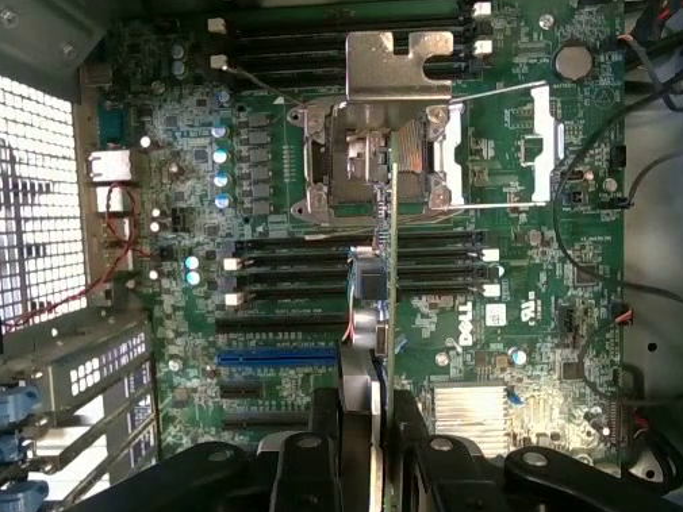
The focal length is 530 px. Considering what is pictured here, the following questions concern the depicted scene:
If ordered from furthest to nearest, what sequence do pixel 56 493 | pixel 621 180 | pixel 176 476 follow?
pixel 621 180 → pixel 56 493 → pixel 176 476

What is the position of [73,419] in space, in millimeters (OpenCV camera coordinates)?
(-122, 75, 236)

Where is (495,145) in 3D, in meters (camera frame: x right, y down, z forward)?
(0.089, -0.064, 0.310)

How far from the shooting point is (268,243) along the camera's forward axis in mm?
315

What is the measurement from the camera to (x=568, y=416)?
1.048ft

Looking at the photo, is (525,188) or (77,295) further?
(525,188)

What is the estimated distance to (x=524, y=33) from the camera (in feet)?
0.999

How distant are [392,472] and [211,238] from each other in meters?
0.220

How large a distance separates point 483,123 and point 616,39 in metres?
0.085

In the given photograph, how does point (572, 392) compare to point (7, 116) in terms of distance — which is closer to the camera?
point (7, 116)

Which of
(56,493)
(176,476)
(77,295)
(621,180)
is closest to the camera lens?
(176,476)

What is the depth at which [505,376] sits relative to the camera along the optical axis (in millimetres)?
320

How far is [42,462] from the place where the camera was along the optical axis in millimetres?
220

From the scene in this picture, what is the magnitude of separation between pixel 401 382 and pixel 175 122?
20.7cm

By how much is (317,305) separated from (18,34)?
20.0cm

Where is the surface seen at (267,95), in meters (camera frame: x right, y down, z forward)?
(-0.044, -0.094, 0.312)

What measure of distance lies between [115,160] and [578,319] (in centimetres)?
28.0

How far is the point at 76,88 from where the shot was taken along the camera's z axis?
0.927 ft

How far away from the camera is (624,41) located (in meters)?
0.287

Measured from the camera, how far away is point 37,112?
247mm

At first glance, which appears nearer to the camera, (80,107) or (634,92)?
(80,107)

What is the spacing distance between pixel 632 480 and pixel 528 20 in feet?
0.927

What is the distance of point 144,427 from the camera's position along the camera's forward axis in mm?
311
